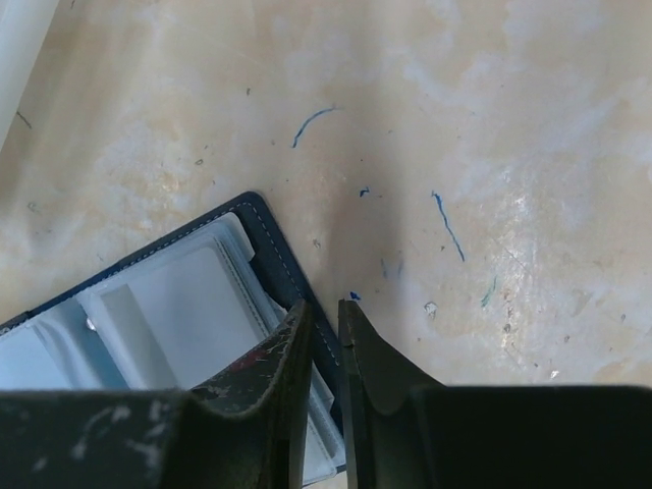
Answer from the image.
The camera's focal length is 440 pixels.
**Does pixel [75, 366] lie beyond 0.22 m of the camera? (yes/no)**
no

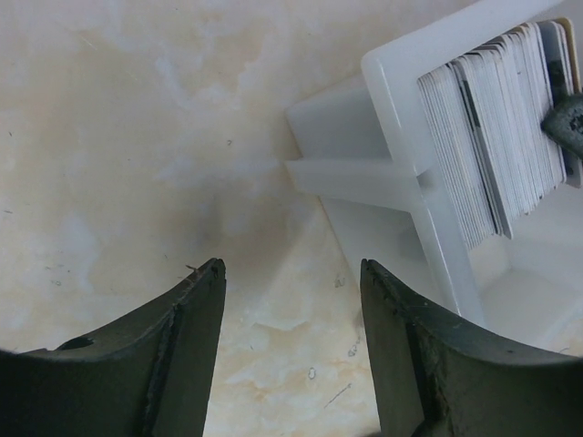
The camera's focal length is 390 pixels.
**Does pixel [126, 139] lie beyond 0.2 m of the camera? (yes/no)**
no

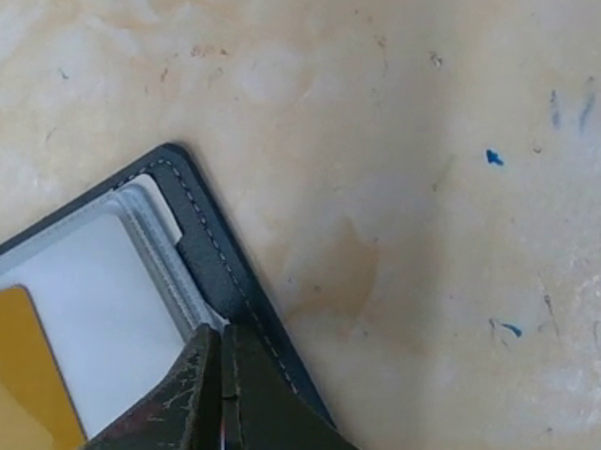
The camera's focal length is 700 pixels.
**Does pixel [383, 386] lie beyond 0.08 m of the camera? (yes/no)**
yes

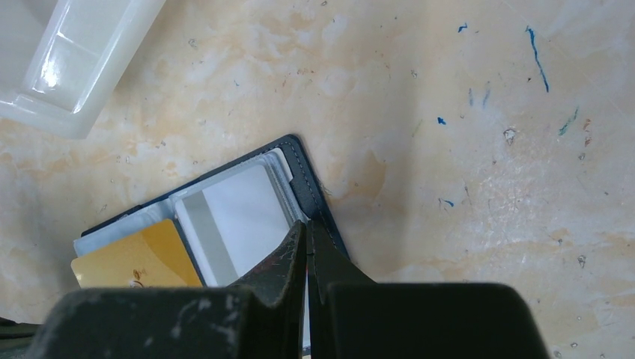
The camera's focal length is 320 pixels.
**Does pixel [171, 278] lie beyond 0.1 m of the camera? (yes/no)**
yes

